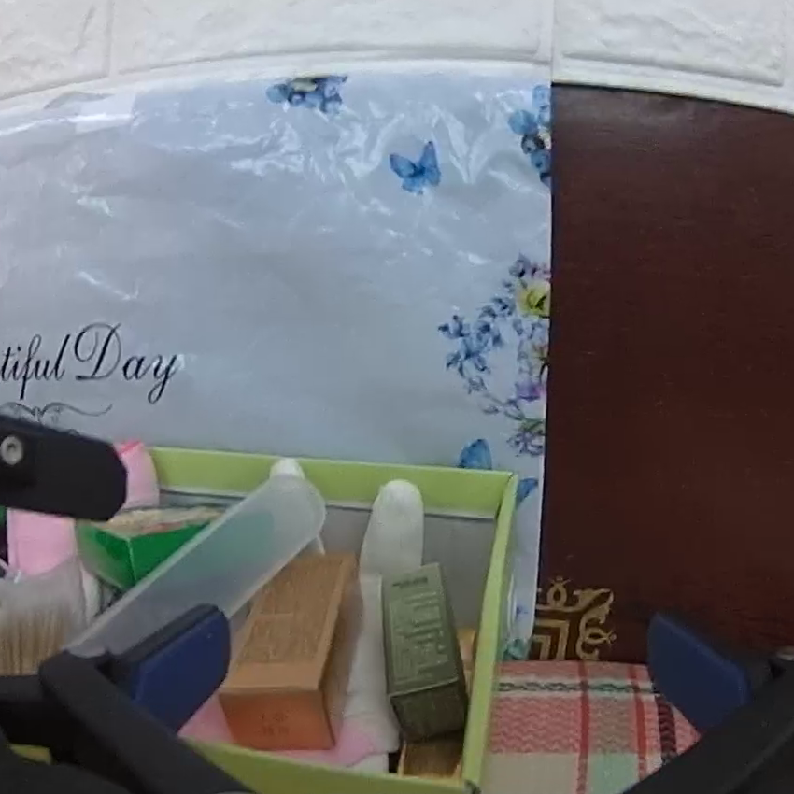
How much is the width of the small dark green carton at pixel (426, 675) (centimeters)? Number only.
2.3
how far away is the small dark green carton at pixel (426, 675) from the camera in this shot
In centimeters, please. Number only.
20.4
